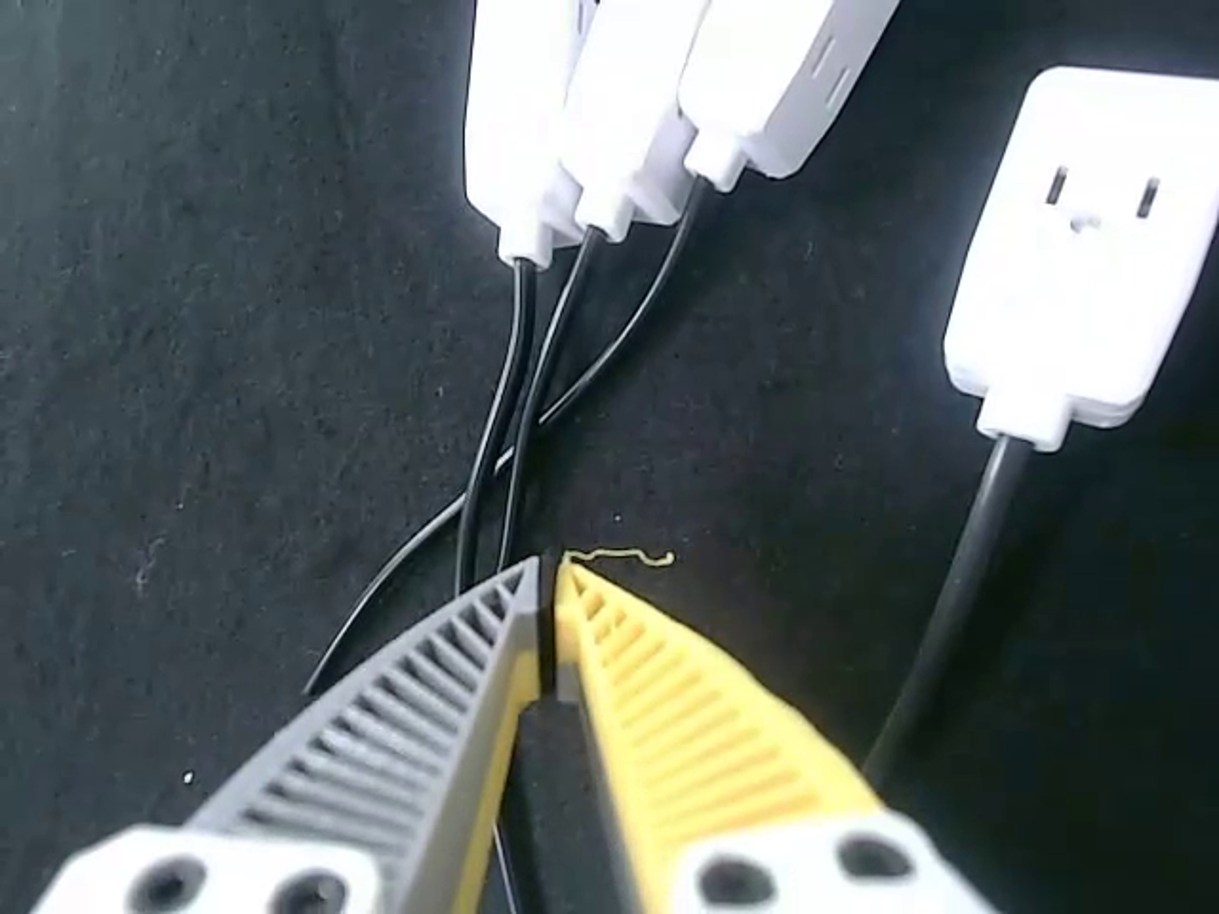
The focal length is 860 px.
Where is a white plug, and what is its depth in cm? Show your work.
Position in the image: (1094, 233)
Opposite edges: (1020, 437), (1152, 75)
Span in the image = √((1152 − 1020)² + (437 − 75)²) = 385 px
Physical span ≈ 5.9 cm
Depth = focal length × physical span / span in the image = 860 × 5.9 / 385 = 13.2 cm
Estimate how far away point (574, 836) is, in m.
0.16
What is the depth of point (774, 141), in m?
0.16
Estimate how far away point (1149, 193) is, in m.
0.13
